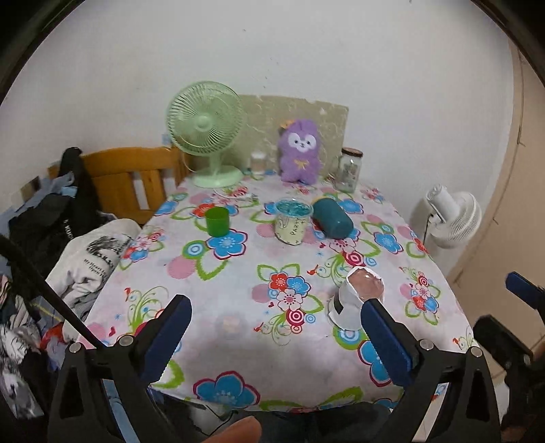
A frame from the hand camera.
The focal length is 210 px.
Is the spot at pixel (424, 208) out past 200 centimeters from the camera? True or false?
false
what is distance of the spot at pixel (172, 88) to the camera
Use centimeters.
55.0 centimeters
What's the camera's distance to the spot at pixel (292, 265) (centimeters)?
38.4 centimeters
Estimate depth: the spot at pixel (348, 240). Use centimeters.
45.7 centimeters
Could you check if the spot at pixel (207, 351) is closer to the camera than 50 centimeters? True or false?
true
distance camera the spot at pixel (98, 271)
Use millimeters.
399 millimeters
